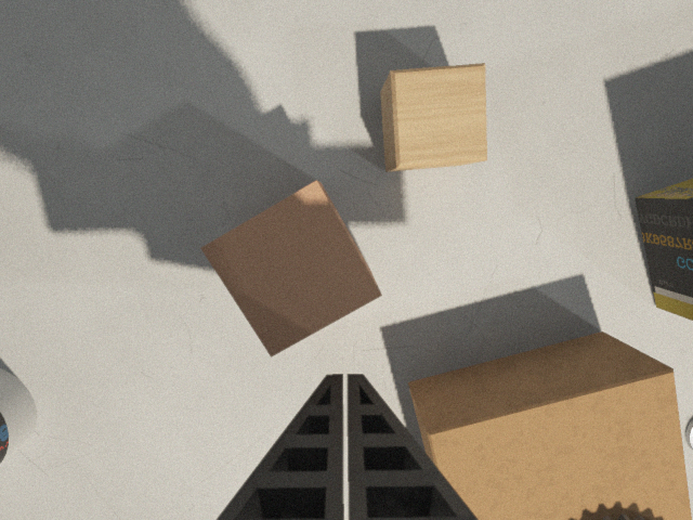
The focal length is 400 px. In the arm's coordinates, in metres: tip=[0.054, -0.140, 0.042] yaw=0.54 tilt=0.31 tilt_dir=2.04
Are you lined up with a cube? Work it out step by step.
Cube: at (293, 269)
Where the gripper would land: (342, 336)
Error right in the image ~ -0.015 m
Error up in the image ~ 0.037 m
Image right, in the arm's axes = (cos(yaw), sin(yaw)) = (cos(0.54), sin(0.54)) = (0.858, 0.514)
Image up, in the arm's axes = (-sin(yaw), cos(yaw)) = (-0.514, 0.858)
Move = error right * image right + error up * image up = -0.015 * (0.858, 0.514) + 0.037 * (-0.514, 0.858) = (-0.032, 0.024) m
Goal = tip + move = (0.054, -0.140) + (-0.032, 0.024) = (0.022, -0.116) m
Length of the move = sqrt((-0.032)**2 + 0.024**2) = 0.040 m
Lined up (within 0.02 m)? 0.040 >= 0.02, so no
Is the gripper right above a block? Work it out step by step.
Block: at (434, 117)
Where the gripper would land: (342, 336)
Error right in the image ~ 0.030 m
Error up in the image ~ 0.083 m
Image right, in the arm's axes = (cos(yaw), sin(yaw)) = (cos(0.54), sin(0.54)) = (0.858, 0.514)
Image up, in the arm's axes = (-sin(yaw), cos(yaw)) = (-0.514, 0.858)
Move = error right * image right + error up * image up = 0.030 * (0.858, 0.514) + 0.083 * (-0.514, 0.858) = (-0.017, 0.087) m
Goal = tip + move = (0.054, -0.140) + (-0.017, 0.087) = (0.037, -0.053) m
Length of the move = sqrt((-0.017)**2 + 0.087**2) = 0.089 m
Lined up (within 0.02 m)? 0.089 >= 0.02, so no
